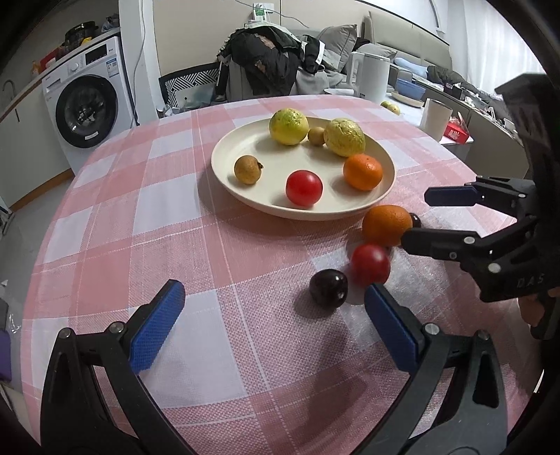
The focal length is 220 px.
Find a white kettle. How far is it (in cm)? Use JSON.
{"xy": [372, 76], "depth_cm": 66.2}
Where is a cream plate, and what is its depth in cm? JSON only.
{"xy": [341, 201], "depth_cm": 19.6}
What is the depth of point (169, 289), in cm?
9.9
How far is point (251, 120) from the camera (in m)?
0.347
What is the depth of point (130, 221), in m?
0.187
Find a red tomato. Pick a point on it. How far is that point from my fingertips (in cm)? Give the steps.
Where the fingertips would meet: pixel (273, 275), depth ≈ 13.1 cm
Red tomato: pixel (304, 185), depth ≈ 17.3 cm
Forward = object depth − fingertip depth = 17.3 − 13.1 = 4.2 cm
Right of the fingertips ≈ 2.5 cm
Down from the fingertips ≈ -6.2 cm
Straight-line distance = √(forward² + right² + down²) = √(4.2² + 2.5² + (-6.2)²) = 7.9 cm
